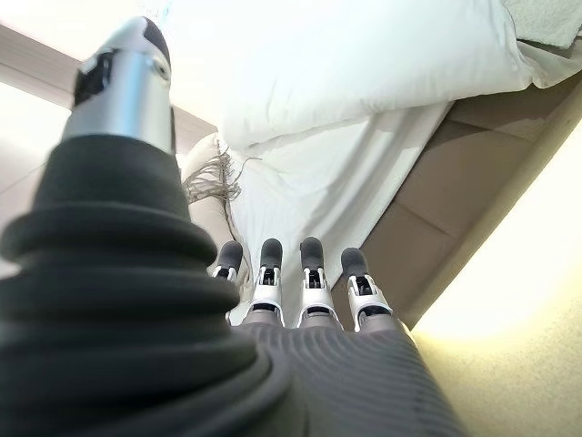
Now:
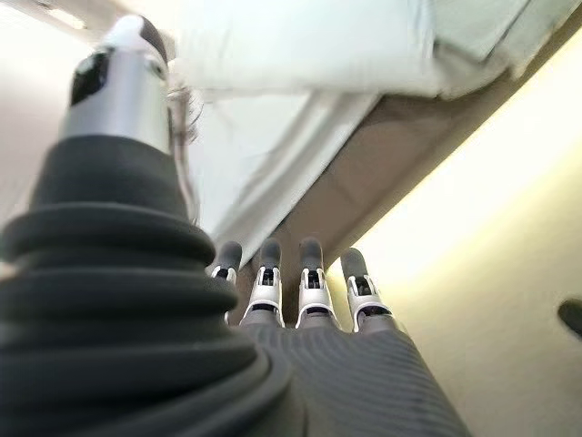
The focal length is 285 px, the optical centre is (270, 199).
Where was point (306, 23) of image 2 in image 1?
[356, 53]
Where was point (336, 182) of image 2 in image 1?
[414, 208]
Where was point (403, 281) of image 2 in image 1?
[528, 321]
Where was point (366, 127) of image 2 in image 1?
[437, 146]
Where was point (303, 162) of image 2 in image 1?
[368, 192]
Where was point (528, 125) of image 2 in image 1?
out of view
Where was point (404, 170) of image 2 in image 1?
[502, 179]
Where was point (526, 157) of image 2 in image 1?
out of view
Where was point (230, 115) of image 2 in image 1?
[276, 162]
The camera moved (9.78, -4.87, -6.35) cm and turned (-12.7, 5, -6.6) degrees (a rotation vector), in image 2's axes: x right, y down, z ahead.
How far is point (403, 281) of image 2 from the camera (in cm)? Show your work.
In image 1: (528, 321)
Lens distortion: too large to triangulate
Estimated depth ≈ 73.3 cm
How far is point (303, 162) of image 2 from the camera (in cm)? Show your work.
In image 1: (368, 192)
Lens distortion: small
Corrected for the turn = (368, 192) rotated by (12.7, -5, 6.6) degrees = (347, 139)
Parallax in x = 347 - 303 = 44 px
Pixels from centre = 347 - 270 = 77 px
Depth = (focal length × move right - pixels from centre × move ahead) / parallax = (285 × 9.78 - 77 × (-6.35)) / 44 = (2787.3 - (-488.95)) / 44 = 3276.25 / 44 = 74.5 cm
